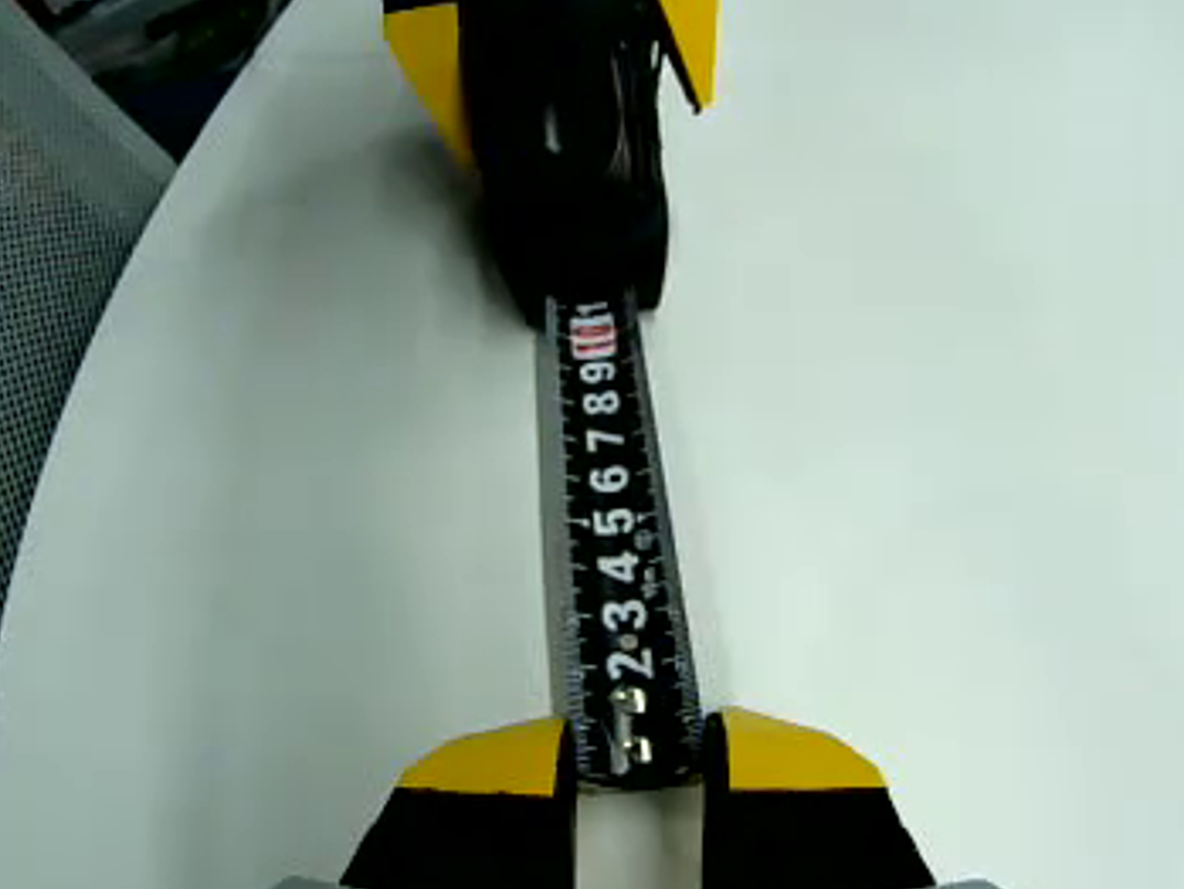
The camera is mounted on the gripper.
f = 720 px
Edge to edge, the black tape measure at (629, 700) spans 2.4 cm.
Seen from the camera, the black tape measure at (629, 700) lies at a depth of 11.5 cm.
